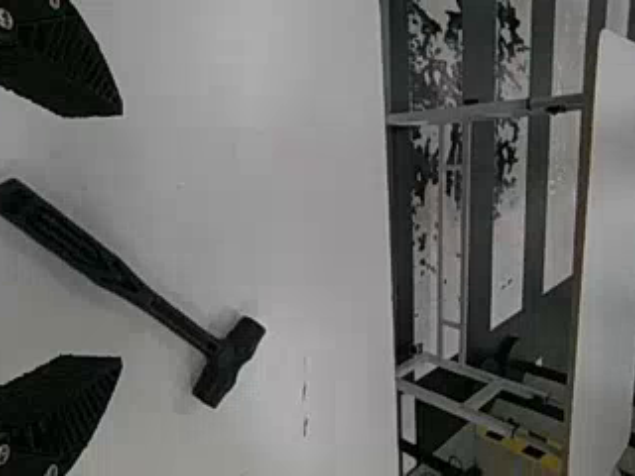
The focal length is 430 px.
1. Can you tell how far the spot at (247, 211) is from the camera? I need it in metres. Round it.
0.34 metres from the camera.
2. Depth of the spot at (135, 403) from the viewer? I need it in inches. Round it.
Roughly 11 inches from the viewpoint.
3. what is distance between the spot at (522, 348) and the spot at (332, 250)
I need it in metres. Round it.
They're about 2.77 metres apart.
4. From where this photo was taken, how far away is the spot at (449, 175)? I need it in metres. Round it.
About 1.98 metres.
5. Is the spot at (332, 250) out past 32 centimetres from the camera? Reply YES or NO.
YES.
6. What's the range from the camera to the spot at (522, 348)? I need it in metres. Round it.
Estimated at 2.79 metres.
